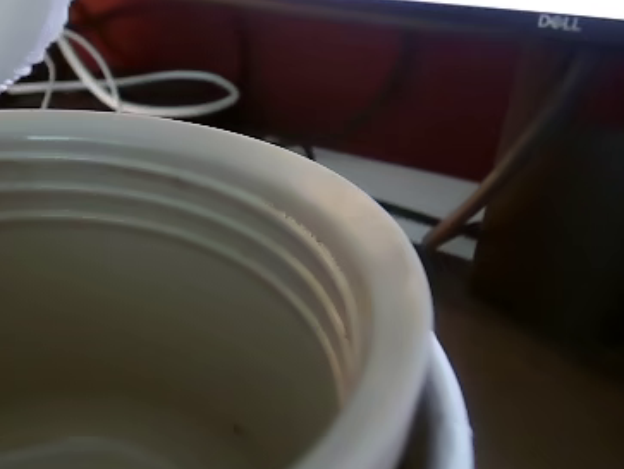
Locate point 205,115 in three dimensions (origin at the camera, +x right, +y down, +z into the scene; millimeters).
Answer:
(-122, -136, 636)

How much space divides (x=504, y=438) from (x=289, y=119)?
1.547 ft

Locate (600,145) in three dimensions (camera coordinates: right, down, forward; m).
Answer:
(0.142, -0.045, 0.298)

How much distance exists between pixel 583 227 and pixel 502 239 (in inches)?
1.75

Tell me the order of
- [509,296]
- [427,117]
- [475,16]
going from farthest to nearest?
[427,117]
[509,296]
[475,16]

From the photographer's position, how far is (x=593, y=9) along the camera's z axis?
226 mm

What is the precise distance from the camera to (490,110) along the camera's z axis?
568mm

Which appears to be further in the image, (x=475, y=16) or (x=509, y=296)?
(x=509, y=296)

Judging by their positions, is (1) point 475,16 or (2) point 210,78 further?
(2) point 210,78

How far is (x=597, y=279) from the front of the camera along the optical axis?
32.4cm

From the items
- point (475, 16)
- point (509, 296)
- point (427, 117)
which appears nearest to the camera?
point (475, 16)

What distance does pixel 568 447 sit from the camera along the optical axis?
0.269m

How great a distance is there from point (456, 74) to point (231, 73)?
26.6 cm

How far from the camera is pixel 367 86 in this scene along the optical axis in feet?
2.016

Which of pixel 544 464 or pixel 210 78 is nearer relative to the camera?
pixel 544 464

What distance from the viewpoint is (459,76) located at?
1.869 ft

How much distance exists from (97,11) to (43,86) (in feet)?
0.562

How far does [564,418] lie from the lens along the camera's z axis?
28.4cm

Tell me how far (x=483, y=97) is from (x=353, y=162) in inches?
5.57

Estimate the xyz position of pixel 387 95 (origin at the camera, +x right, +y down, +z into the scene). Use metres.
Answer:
(0.079, -0.147, 0.608)

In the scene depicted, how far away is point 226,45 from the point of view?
26.43 inches

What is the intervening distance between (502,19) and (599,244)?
0.452ft

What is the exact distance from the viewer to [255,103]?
68.0 centimetres
